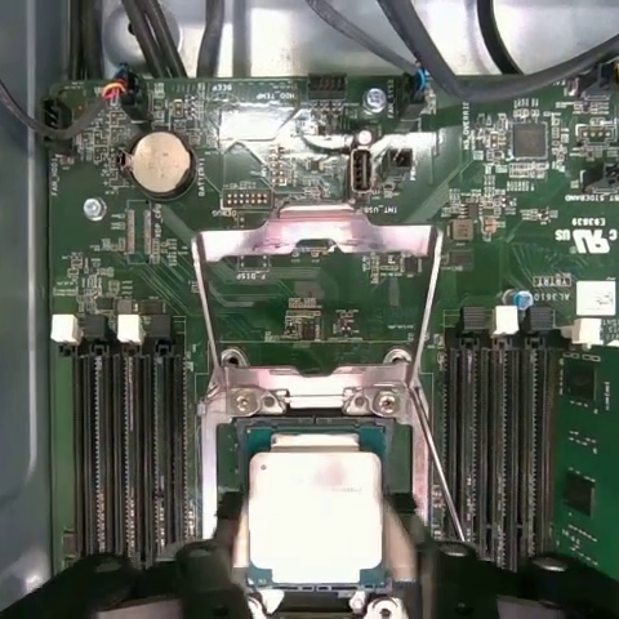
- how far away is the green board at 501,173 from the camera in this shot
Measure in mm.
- About 170 millimetres.
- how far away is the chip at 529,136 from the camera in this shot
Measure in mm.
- About 170 millimetres.
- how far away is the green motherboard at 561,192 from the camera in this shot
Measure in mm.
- About 170 millimetres.
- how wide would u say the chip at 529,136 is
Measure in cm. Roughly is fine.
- About 1 centimetre.
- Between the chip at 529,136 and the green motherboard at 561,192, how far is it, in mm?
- About 22 millimetres.
